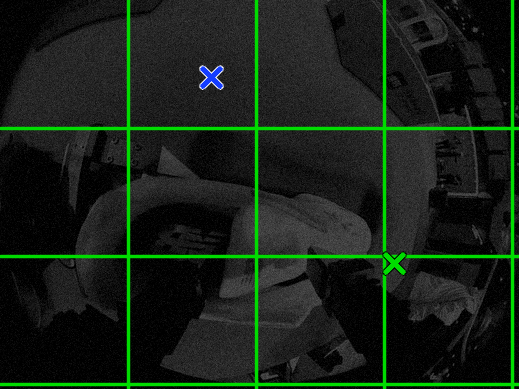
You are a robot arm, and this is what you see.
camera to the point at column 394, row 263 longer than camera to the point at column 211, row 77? yes
